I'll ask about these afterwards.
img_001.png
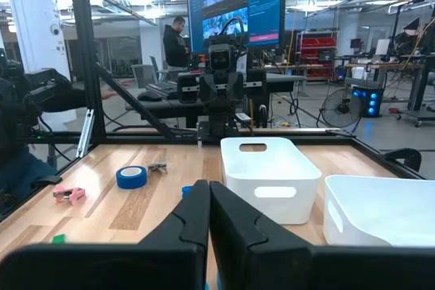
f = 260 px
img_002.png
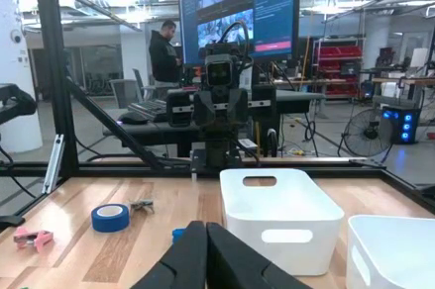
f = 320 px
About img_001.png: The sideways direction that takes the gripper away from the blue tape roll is right.
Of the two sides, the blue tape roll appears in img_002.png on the left.
